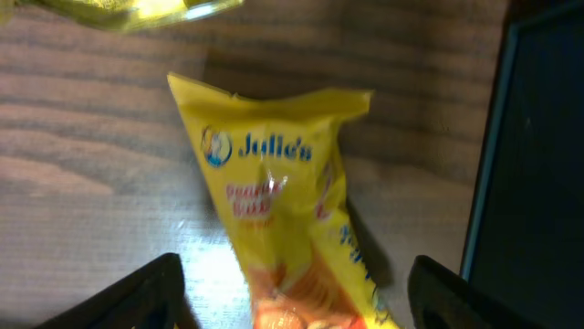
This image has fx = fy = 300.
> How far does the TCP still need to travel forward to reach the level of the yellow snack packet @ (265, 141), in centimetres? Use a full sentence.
Depth-wise, along the approach, the yellow snack packet @ (265, 141) lies in front of the fingers by 1.3 cm.
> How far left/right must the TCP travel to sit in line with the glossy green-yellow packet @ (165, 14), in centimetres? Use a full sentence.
The lateral move that lines the hand up with the glossy green-yellow packet @ (165, 14) is 4.5 cm left.
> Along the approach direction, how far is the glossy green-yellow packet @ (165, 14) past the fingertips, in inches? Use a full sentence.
Looking down the gripper's axis, the fingertips are behind the glossy green-yellow packet @ (165, 14) by 1.9 in.
